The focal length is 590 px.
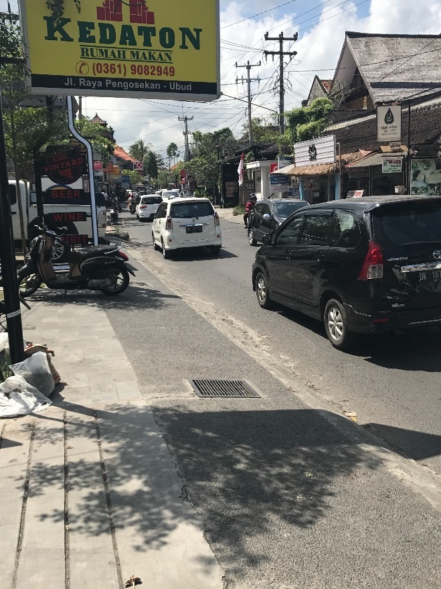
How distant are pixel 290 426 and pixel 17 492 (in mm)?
2137

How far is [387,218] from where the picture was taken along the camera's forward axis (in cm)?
662

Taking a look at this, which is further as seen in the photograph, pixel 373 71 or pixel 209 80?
pixel 373 71

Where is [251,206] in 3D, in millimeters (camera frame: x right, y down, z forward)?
(1385, -3859, 25963)

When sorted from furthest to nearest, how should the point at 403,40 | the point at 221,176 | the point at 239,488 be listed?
the point at 221,176 → the point at 403,40 → the point at 239,488

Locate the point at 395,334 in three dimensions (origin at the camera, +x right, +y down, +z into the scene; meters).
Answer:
(2.16, 0.50, 7.23)

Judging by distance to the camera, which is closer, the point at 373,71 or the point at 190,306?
the point at 190,306

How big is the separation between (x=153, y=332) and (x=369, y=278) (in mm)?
3087

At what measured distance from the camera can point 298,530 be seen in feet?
10.7

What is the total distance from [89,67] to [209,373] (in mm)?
3621

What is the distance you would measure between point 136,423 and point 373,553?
7.10 ft

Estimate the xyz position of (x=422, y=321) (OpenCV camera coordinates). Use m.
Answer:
(2.24, 0.30, 6.51)

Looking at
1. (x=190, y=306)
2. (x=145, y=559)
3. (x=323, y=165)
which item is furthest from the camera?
(x=323, y=165)

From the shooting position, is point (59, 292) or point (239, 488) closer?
point (239, 488)

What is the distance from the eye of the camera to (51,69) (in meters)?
6.32

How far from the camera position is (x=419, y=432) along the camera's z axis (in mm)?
4856

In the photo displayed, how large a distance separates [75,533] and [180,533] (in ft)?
1.87

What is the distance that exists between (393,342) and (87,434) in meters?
4.47

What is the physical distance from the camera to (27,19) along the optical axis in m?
5.98

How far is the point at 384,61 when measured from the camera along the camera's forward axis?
3223cm

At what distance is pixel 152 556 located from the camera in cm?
298

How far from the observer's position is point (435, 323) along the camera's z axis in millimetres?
6601

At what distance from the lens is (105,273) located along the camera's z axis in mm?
10684
